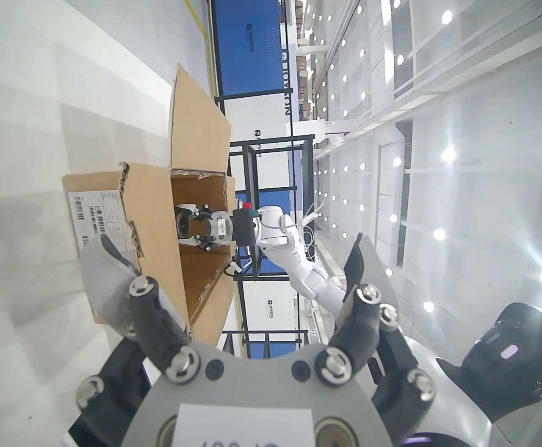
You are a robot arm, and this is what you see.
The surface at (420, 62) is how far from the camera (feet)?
12.0
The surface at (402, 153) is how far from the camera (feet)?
15.3
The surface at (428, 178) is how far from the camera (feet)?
13.7
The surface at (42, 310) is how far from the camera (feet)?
0.8
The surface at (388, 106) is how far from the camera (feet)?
14.5
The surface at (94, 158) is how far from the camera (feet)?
1.0
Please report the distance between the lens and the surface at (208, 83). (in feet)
9.1
